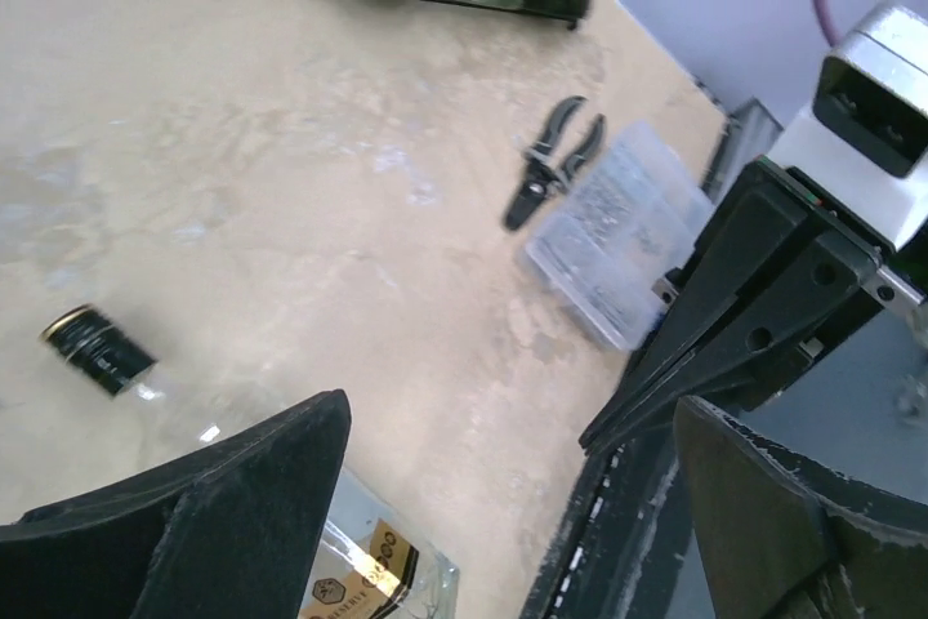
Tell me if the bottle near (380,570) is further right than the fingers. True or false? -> False.
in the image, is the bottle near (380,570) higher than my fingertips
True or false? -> False.
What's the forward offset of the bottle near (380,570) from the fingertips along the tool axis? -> Approx. 2.4cm.
